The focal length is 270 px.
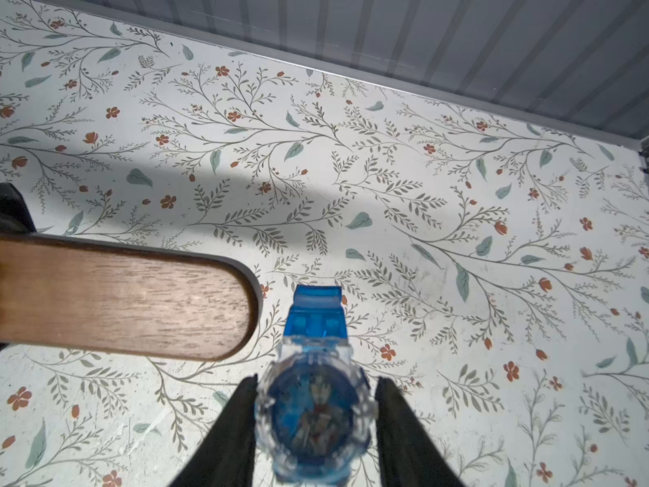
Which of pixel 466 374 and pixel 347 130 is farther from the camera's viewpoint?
pixel 347 130

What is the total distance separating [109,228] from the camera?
28.3 cm

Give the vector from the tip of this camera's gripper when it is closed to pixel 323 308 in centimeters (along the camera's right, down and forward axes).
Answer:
(0.0, -2.4, 1.7)

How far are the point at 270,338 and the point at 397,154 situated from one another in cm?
26.1

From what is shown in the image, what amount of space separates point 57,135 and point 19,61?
0.427ft

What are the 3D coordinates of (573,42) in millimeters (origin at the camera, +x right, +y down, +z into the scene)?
(316, -237, 346)

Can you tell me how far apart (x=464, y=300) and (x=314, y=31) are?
39.1 centimetres

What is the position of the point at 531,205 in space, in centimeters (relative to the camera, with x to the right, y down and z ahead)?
(26.7, -4.6, 35.5)

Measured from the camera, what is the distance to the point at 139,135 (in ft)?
1.06

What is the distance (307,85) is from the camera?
377 mm

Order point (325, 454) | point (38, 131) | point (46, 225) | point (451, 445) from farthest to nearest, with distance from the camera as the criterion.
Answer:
point (38, 131)
point (46, 225)
point (451, 445)
point (325, 454)

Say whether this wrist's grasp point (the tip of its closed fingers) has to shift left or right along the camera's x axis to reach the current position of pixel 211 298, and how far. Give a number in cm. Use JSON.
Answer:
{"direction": "left", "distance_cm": 5.2}

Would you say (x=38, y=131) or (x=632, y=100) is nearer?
(x=38, y=131)

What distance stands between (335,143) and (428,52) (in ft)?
0.63

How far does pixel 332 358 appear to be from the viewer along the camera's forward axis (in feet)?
0.29

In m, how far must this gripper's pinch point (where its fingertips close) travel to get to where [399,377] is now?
0.20

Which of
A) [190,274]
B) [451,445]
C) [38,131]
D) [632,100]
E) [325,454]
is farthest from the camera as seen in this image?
[632,100]

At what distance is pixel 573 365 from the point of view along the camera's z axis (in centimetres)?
29.3

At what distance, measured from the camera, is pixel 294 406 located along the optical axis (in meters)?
0.09

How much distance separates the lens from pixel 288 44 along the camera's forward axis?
40.8cm

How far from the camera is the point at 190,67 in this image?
364mm

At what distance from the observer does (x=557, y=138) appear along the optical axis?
1.311ft

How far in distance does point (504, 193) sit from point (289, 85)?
0.32 m

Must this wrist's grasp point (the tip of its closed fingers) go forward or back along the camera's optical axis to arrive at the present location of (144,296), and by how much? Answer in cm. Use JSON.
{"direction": "forward", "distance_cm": 2.9}

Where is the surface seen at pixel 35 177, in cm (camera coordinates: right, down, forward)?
(-31.7, -6.8, 29.2)

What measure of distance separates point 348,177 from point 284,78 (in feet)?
0.55

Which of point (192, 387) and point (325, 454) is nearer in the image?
point (325, 454)
